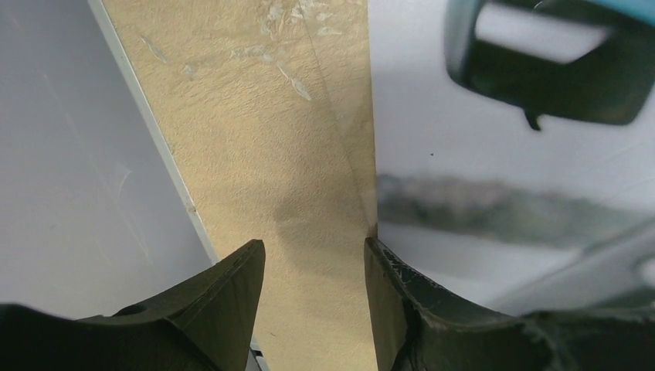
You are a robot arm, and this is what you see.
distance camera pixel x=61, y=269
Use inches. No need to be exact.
7 inches
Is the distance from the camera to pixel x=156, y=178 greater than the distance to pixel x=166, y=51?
yep
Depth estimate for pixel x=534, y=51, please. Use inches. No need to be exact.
4 inches
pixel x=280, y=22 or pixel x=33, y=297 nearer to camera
pixel x=280, y=22
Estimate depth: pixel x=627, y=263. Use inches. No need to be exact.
4 inches
